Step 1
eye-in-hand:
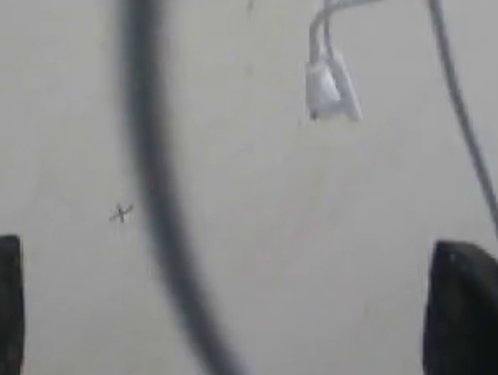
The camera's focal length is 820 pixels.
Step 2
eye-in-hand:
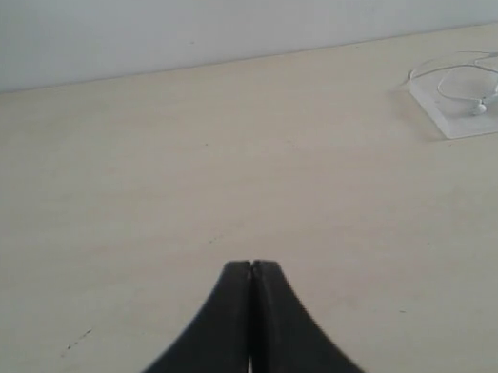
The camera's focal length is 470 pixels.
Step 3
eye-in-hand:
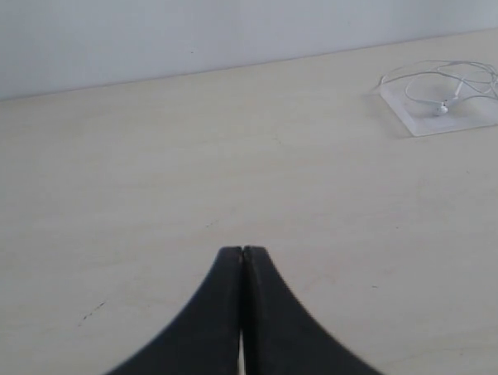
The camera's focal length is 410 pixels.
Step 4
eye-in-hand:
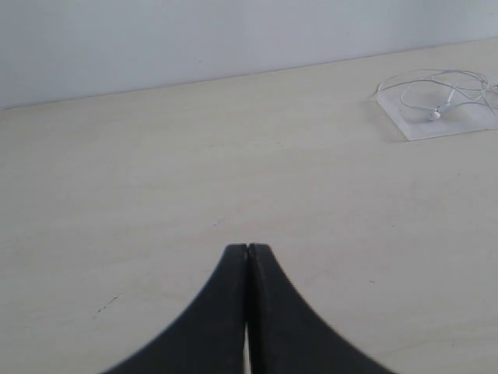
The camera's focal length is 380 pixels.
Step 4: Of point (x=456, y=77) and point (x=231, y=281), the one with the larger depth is point (x=456, y=77).
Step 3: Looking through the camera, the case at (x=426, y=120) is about 47.6 cm away.
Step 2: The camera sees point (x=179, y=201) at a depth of 42.6 cm.
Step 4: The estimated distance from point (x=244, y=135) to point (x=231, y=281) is 42.3 cm.
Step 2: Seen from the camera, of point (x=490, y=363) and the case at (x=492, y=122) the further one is the case at (x=492, y=122).
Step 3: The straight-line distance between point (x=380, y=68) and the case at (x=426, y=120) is 15.2 cm.
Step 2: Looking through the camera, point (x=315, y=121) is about 50.9 cm away.
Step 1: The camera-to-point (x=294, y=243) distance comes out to 33.2 cm.
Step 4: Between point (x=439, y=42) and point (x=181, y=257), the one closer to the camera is point (x=181, y=257).
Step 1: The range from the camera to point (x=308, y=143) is 34.3 cm.
